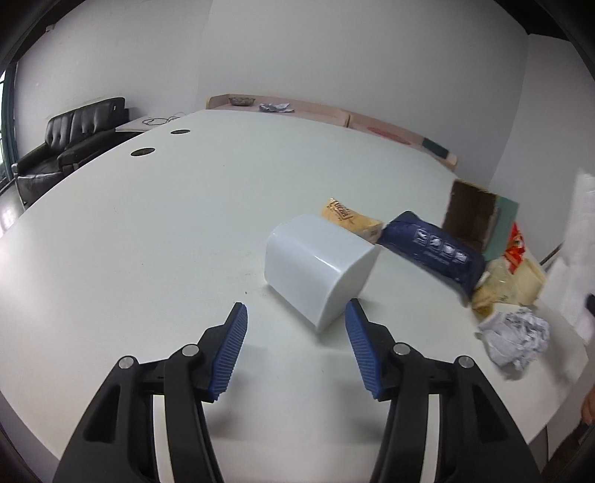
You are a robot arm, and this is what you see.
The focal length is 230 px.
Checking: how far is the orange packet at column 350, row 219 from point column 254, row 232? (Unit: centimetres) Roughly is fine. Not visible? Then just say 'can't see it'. 9 centimetres
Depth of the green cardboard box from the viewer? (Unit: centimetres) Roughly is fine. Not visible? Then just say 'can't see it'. 28 centimetres
